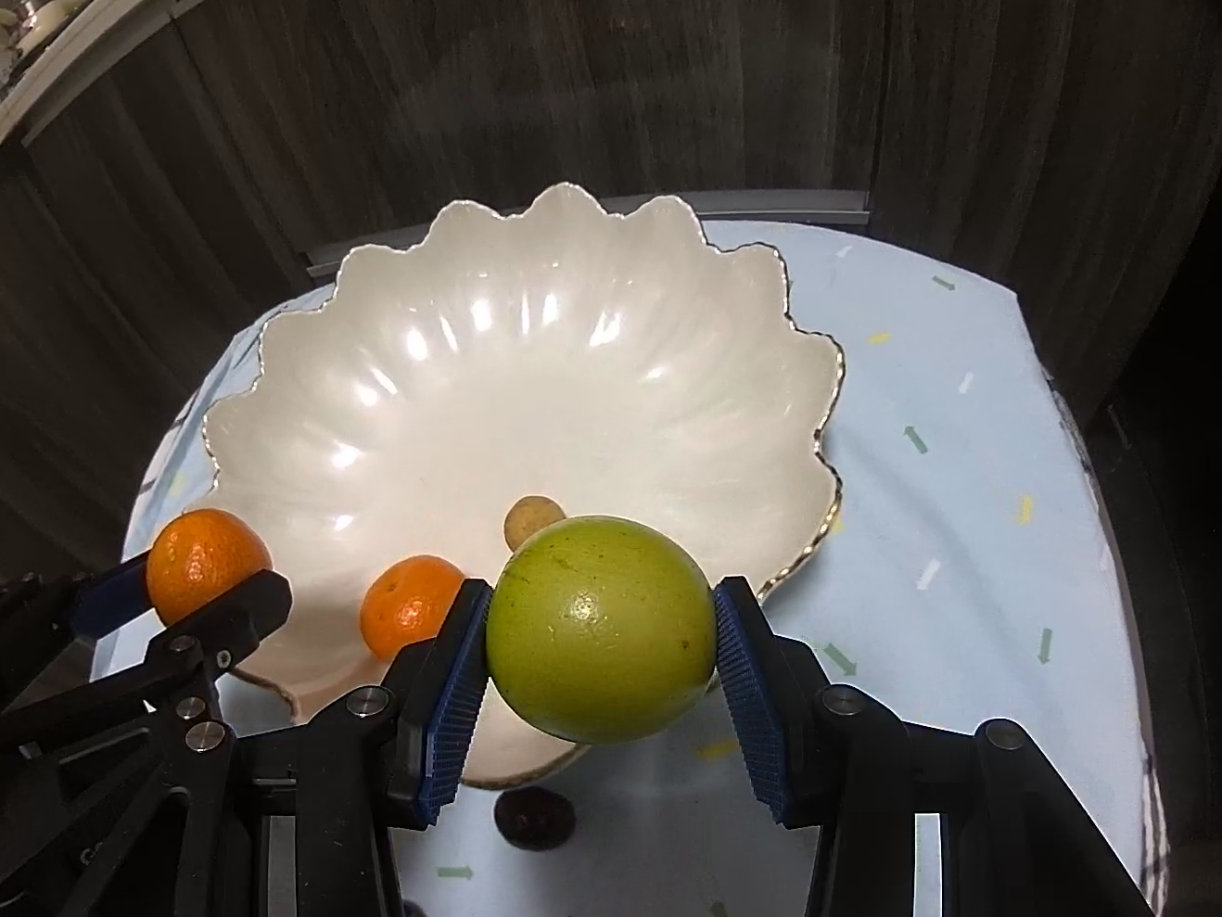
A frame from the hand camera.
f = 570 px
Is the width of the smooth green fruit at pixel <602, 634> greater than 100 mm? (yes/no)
no
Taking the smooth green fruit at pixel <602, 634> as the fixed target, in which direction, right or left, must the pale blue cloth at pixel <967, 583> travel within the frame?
left
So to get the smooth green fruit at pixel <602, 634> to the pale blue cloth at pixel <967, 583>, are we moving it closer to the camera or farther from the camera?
farther
